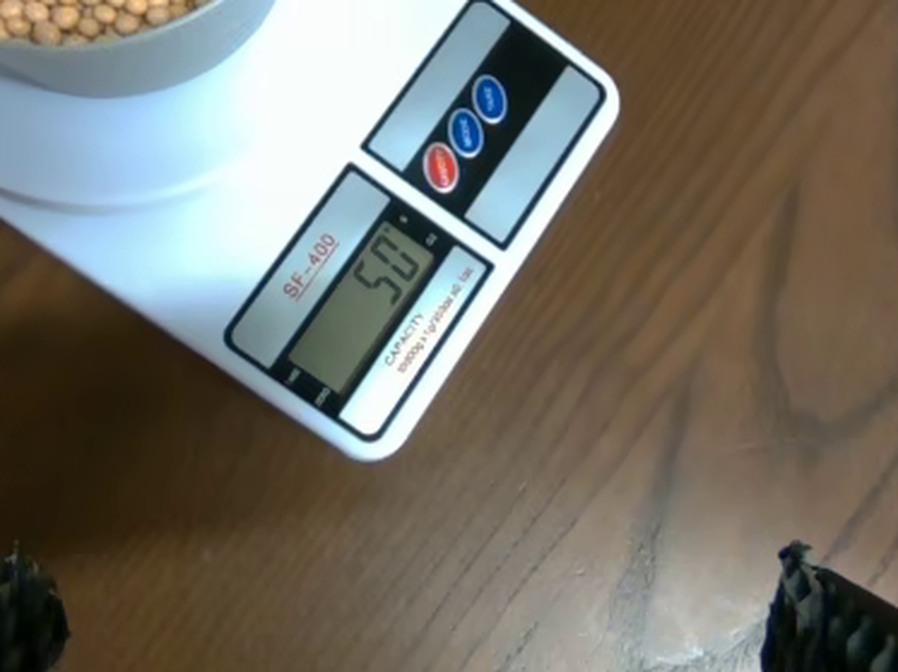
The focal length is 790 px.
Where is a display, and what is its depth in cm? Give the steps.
Location: (379, 285)
Opposite edges: (314, 375), (410, 239)
Apparent size = √((410 - 314)² + (375 - 239)²) = 166 px
Real size ≈ 5.1 cm
Distance from the camera = focal length · real size / apparent size = 790 · 5.1 / 166 = 24.3 cm
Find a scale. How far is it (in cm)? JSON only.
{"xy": [304, 201], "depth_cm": 23.6}
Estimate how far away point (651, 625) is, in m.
0.241
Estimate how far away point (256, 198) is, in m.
0.233
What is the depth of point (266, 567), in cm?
23.4
